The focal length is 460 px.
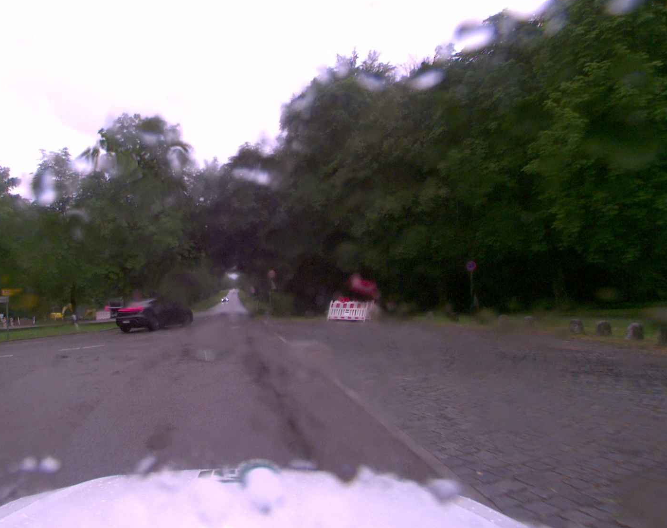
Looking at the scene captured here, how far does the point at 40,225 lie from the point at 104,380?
2880cm

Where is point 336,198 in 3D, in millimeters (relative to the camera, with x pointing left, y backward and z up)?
(125, -34415, 4639)

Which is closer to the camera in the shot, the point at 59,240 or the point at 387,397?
the point at 387,397

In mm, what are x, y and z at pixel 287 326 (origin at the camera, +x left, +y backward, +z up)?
(2343, -21999, -2927)

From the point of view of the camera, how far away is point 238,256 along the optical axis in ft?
117

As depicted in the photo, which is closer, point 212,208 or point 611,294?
point 212,208

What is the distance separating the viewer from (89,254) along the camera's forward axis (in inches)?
1298

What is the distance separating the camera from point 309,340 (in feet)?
50.2

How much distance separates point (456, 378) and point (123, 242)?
3316cm

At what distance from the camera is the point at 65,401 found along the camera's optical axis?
626cm

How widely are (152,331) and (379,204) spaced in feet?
56.3

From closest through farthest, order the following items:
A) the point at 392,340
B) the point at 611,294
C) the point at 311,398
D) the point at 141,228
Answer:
the point at 311,398 < the point at 392,340 < the point at 141,228 < the point at 611,294

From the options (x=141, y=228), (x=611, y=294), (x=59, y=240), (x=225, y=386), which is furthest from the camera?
(x=611, y=294)

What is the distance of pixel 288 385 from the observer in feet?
24.0

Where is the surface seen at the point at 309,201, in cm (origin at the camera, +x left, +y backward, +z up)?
(209, -3481, 455)

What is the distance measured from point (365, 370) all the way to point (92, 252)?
104 ft

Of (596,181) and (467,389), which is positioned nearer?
(467,389)

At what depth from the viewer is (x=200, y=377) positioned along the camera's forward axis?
8.01m

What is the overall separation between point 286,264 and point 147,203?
38.5ft

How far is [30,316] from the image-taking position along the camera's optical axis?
222ft

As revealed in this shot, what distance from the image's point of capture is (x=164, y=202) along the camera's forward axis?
35.0 m

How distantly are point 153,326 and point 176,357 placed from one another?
1133cm

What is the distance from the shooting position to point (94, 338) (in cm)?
1711
